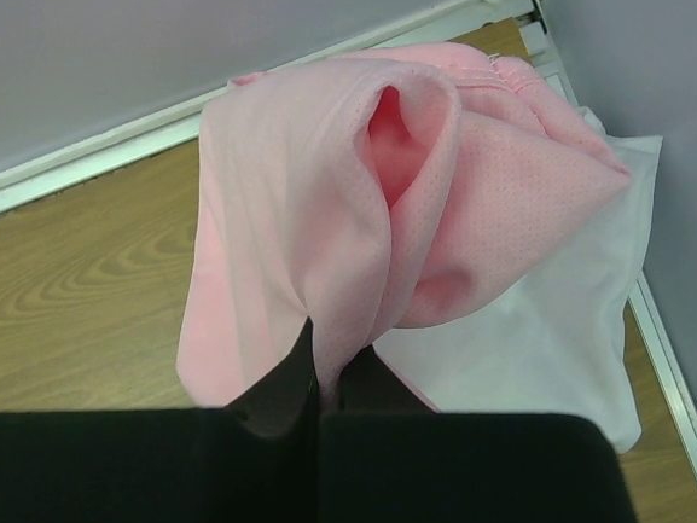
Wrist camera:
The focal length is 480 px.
Prompt: Calculate the distance from pixel (24, 28) to pixel (669, 330). I need it in cm. Tell me briefly.
Response: Estimated: 42.0 centimeters.

Prompt: camera to pixel (266, 224) distance pls
I need it in cm. Answer in a sentence.
Response: I'd say 15.1 centimeters.

Prompt: Please tell me the depth of pixel (17, 57) as seen from the camera. I need it in cm. Tell me briefly.
Response: Looks like 23.4 centimeters.

Prompt: Which object, pixel (24, 28) or pixel (669, 330), has more distance to the camera? Answer in a sentence.
Response: I'd go with pixel (669, 330).

Prompt: Along the viewing direction, how far away is pixel (640, 33) in cm? Tell me briefly.
Response: 26.0 centimeters from the camera.

Prompt: What is the direct line distance between pixel (266, 224) and pixel (17, 57) in cm? Tell me briefly.
Response: About 18.4 centimeters, straight-line.

Prompt: What's the z-distance of pixel (449, 104) from the camera in cm? Tell me briefly.
Response: Roughly 10.5 centimeters.

